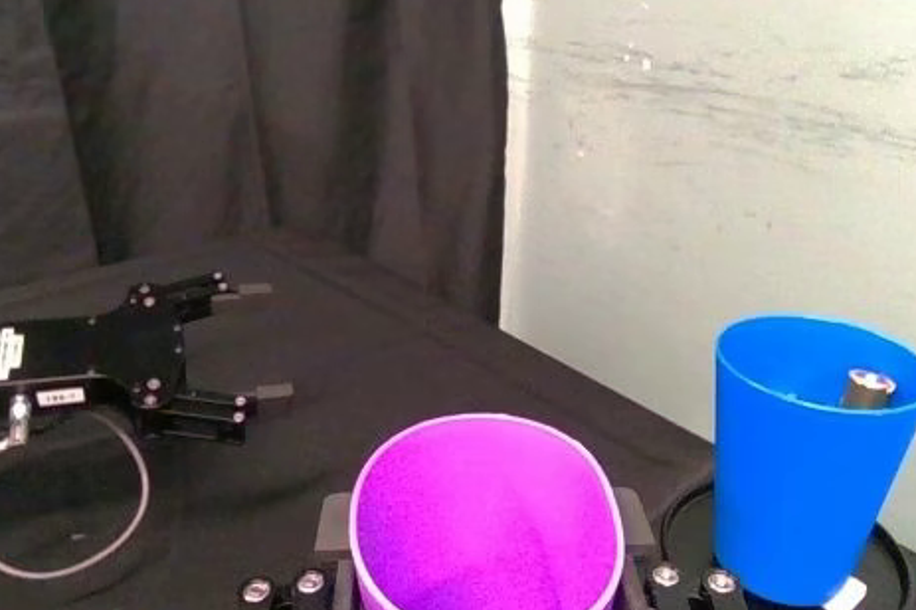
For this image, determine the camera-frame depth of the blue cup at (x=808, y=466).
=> The blue cup at (x=808, y=466) lies at roughly 22.4cm from the camera.
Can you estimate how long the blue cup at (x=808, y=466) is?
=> A ruler laid along the blue cup at (x=808, y=466) would read about 9.3cm.
